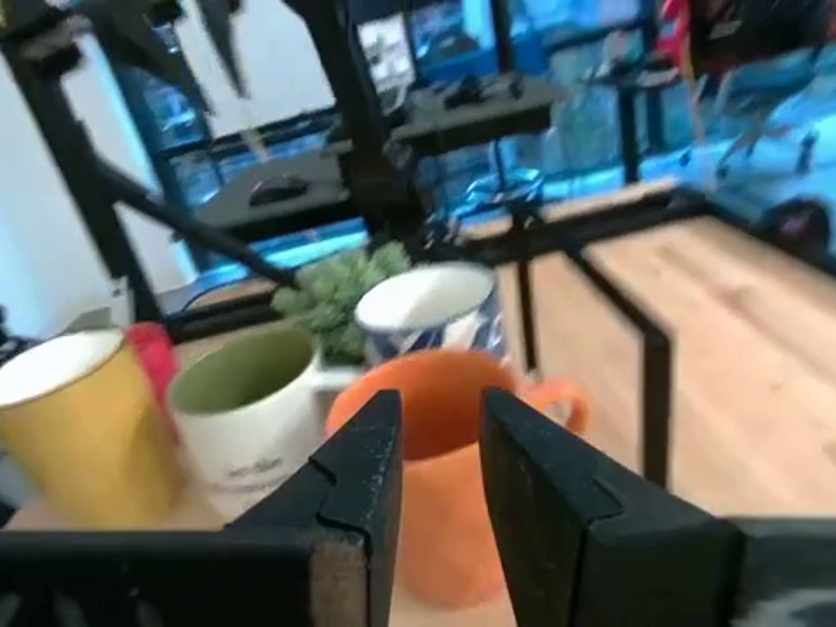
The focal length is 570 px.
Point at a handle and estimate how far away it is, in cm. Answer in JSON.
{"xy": [556, 391], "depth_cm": 25.9}
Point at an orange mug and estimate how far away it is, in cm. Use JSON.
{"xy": [448, 563], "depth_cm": 24.4}
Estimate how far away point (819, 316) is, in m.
0.47
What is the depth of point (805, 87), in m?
3.20
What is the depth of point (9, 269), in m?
3.04
